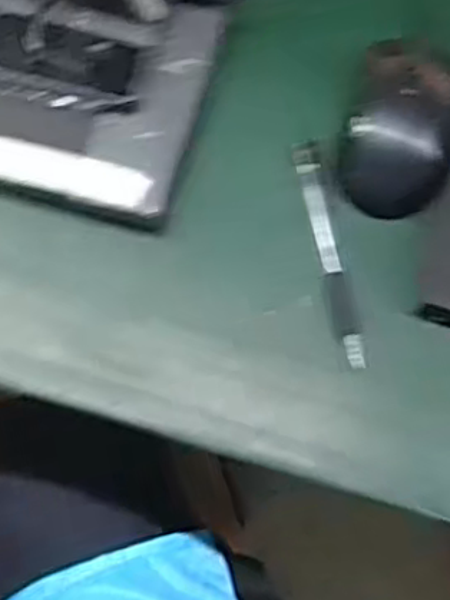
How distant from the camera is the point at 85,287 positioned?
0.517 meters

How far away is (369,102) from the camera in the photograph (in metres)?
0.525

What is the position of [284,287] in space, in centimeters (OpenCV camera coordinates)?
(3.3, -0.8, 51.3)

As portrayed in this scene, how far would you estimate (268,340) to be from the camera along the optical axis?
0.507 metres

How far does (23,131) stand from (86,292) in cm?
9.8

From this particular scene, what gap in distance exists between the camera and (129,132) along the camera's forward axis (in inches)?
20.13

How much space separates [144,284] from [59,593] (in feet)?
0.788

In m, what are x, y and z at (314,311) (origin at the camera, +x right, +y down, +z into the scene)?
(0.050, 0.006, 0.513)

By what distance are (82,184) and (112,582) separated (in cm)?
27.9

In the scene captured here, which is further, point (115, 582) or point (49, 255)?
point (115, 582)

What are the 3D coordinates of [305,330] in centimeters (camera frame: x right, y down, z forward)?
(4.5, 1.6, 51.1)

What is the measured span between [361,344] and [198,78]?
175 millimetres

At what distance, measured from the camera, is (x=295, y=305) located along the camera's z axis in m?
0.512

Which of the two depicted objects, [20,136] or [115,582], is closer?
[20,136]

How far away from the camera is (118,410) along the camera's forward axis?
0.498 metres

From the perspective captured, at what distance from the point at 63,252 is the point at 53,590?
24.7 cm

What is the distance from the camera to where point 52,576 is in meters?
0.632

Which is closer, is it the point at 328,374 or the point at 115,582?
the point at 328,374

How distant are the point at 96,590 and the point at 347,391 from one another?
0.784 feet

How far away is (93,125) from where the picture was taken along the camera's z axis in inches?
20.13

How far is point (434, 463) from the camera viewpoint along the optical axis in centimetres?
50.2
